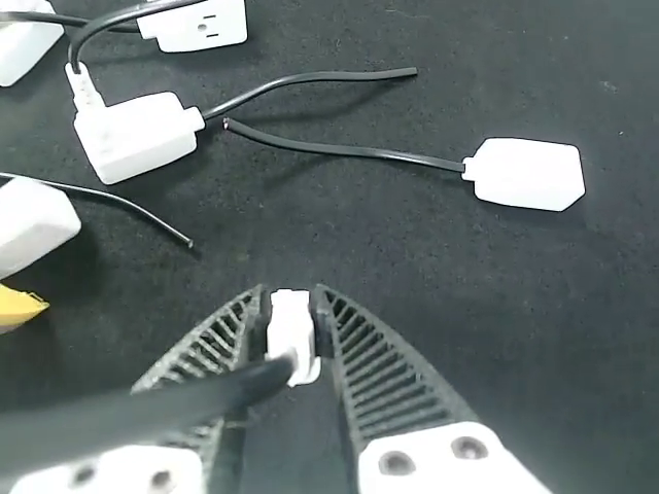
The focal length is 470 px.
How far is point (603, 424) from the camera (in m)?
0.20
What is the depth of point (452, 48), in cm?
27.9
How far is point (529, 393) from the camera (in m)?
0.20
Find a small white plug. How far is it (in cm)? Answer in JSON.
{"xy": [288, 334], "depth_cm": 12.0}
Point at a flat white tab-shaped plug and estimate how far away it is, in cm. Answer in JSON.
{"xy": [524, 174], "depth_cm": 22.2}
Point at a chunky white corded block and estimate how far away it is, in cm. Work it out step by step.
Location: (134, 134)
Edges: (74, 129), (174, 93)
Span in the image = √((174 - 74)² + (129 - 93)²) = 106 px
Actual span ≈ 4.8 cm
Depth = focal length × actual span / span in the image = 470 × 4.8 / 106 = 21.3 cm
